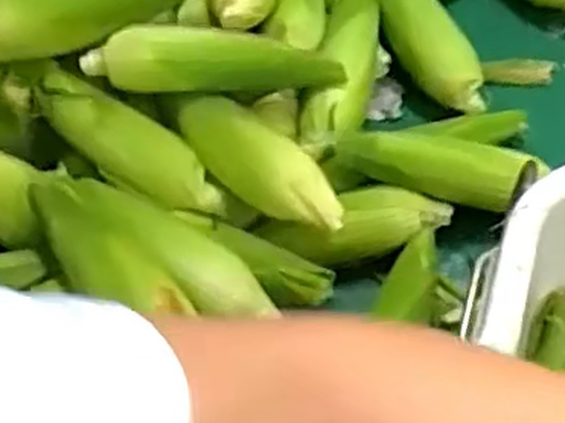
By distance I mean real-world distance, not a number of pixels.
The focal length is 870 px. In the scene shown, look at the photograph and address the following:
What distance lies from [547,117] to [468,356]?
0.685m

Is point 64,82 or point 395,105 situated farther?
point 395,105

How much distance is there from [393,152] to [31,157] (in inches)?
12.77

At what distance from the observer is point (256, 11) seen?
866 mm

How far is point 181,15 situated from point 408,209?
293 mm

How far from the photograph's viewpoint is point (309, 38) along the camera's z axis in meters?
0.913

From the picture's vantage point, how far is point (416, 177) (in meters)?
0.822

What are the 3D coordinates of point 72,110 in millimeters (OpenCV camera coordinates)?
(-185, -89, 802)

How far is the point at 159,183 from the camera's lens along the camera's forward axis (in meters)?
0.826

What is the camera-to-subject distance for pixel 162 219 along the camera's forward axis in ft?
2.594

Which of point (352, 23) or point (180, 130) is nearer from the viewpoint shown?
point (180, 130)

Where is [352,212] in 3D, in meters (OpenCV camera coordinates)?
(0.066, 0.001, 0.815)

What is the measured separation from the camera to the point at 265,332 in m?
0.355

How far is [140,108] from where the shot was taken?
32.60 inches

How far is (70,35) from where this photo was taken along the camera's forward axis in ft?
2.665

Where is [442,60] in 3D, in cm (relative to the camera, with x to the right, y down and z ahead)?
(16.9, -16.0, 92.2)

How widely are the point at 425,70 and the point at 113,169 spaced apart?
0.344 metres

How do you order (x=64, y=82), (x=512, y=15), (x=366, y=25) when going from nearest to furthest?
(x=64, y=82) → (x=366, y=25) → (x=512, y=15)

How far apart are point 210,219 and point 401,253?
0.181 meters

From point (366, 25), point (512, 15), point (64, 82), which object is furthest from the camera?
point (512, 15)

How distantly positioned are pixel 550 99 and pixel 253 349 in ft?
2.426

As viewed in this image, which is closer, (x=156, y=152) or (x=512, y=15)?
(x=156, y=152)

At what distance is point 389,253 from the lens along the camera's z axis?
0.825m
